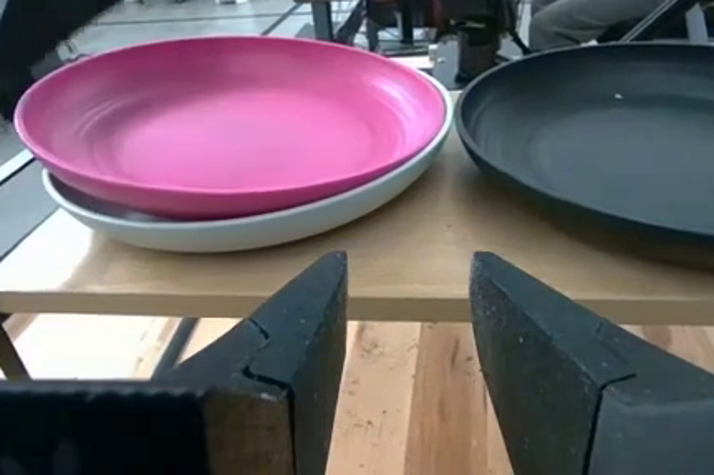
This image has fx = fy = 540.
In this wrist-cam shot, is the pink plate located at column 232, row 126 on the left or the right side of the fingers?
left
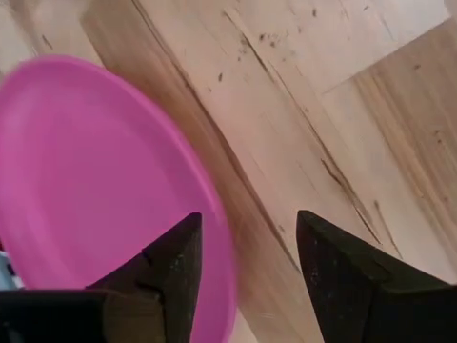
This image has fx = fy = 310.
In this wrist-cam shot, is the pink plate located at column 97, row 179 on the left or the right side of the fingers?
left
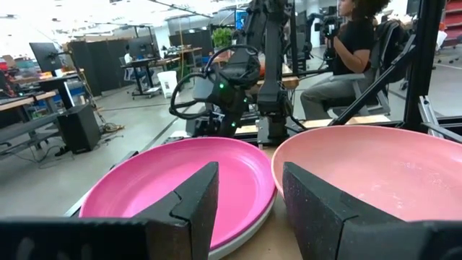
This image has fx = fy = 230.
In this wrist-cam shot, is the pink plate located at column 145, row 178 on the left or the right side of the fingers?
left
